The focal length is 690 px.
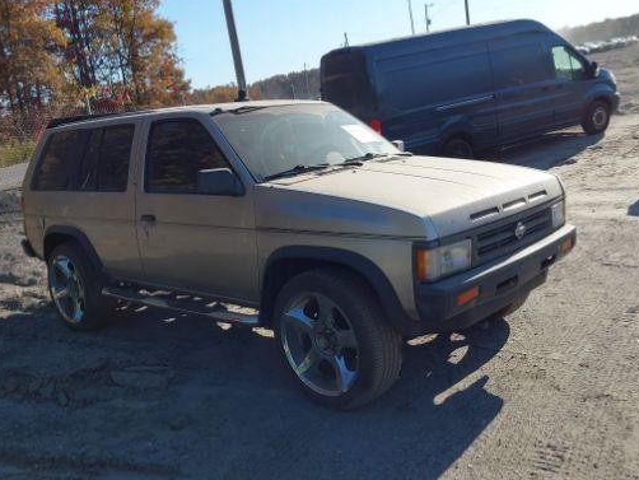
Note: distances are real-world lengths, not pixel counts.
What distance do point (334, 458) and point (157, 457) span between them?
3.28 ft

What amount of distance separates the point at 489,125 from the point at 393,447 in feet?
31.1

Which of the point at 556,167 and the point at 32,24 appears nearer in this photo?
the point at 556,167

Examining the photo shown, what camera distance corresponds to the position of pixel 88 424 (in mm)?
4289

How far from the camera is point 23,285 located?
788 cm

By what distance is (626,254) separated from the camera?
6619mm

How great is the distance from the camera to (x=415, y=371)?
15.1 feet

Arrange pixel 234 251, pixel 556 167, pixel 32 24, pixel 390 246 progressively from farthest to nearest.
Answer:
pixel 32 24 → pixel 556 167 → pixel 234 251 → pixel 390 246

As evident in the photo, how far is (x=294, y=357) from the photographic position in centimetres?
436

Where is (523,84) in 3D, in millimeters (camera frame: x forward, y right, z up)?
(12730, 3683, 2803)

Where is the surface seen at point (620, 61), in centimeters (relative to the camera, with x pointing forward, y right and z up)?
(3913, 1659, 983)

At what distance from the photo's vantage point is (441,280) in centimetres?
376

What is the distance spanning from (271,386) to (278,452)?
0.87 metres

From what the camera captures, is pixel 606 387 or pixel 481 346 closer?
pixel 606 387

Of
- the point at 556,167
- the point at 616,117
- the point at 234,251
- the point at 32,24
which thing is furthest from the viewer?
the point at 32,24

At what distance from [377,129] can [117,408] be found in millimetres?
7745

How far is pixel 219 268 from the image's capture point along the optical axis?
4.75 meters

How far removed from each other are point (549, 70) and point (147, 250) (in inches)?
399

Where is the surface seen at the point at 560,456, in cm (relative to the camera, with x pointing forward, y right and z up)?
(347, 119, -107)

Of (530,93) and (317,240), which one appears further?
(530,93)

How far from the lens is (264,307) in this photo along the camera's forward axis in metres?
4.45

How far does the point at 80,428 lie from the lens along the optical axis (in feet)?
13.9

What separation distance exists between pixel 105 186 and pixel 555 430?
3813mm
